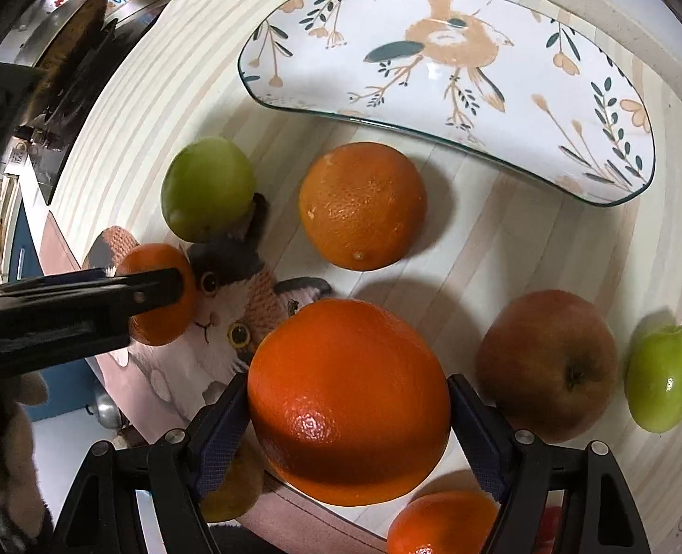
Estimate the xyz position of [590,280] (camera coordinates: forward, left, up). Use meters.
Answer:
(0.115, -0.136, 0.001)

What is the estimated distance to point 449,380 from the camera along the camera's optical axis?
3.95 inches

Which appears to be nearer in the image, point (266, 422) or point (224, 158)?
point (266, 422)

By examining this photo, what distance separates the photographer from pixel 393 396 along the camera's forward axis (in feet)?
0.256

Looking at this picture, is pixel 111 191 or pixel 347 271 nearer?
pixel 347 271

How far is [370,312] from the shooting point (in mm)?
97

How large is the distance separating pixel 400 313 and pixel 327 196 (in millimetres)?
70

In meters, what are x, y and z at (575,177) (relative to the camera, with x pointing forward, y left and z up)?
(0.107, -0.121, 0.055)

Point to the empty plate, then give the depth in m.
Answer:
[585,188], 0.101 m

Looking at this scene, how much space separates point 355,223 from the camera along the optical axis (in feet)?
0.337

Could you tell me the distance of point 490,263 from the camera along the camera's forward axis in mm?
131

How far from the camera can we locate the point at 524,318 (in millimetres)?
92

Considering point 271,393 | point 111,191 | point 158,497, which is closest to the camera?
point 158,497

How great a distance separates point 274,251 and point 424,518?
163 mm

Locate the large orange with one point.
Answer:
[348,402]

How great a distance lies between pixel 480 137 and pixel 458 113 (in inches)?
0.90

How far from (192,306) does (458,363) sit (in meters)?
0.150

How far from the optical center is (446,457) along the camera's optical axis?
128 mm

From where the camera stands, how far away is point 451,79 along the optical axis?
0.134 m
